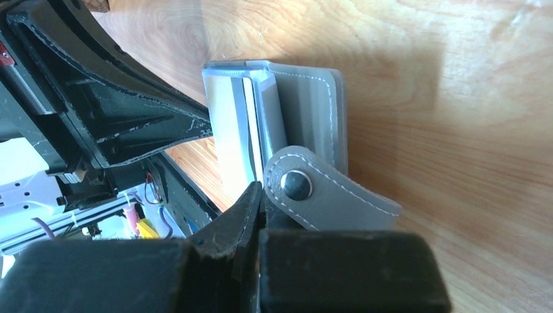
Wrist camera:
Width of the round dark press stud at column 296, row 185 please. (in cm) No need to be exact. Don't use digits. -> one centimetre
Depth estimate for the round dark press stud at column 296, row 185, please. (in cm) No need to be exact. Don't use digits. -> nine centimetres
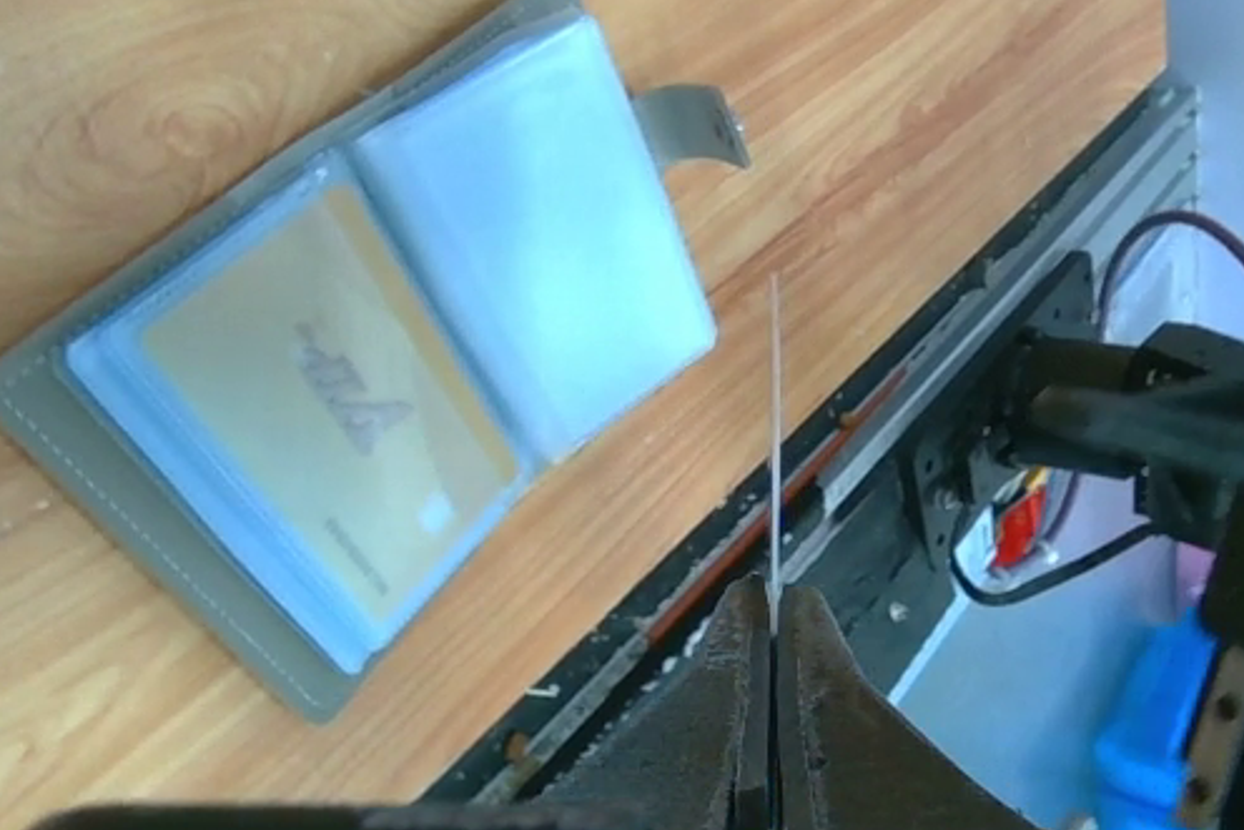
Width of the gold card at column 302, row 354 please. (in cm) No need to be exact. Don't use digits. -> five centimetres
Depth estimate for the gold card at column 302, row 354, please. (in cm) No need to be exact. Don't use digits. -> twenty-two centimetres
